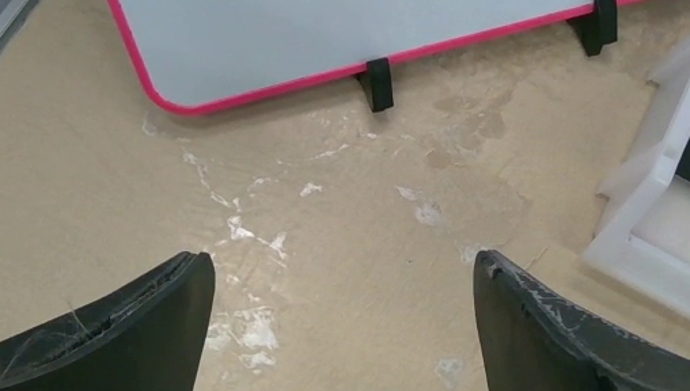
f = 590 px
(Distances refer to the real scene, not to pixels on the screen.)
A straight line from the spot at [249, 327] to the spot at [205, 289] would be twenty centimetres long.
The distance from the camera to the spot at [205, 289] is fifteen centimetres.
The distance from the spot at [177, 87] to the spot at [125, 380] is twenty-seven centimetres.
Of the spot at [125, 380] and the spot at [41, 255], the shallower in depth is the spot at [125, 380].
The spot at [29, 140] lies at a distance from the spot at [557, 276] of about thirty-three centimetres.
